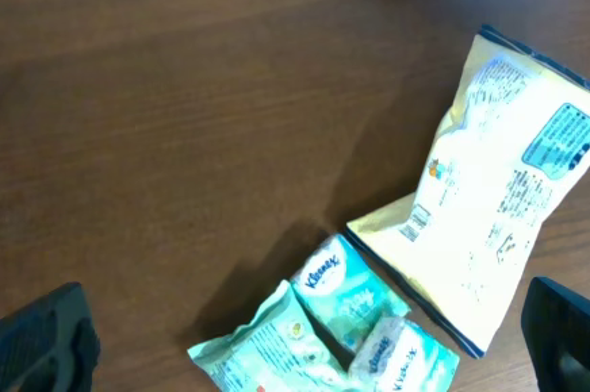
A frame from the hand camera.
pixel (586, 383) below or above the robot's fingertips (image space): below
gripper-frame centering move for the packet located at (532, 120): right by 16.9 centimeters and down by 5.4 centimeters
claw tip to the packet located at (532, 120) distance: 29.8 centimeters
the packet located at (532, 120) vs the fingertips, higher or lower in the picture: higher
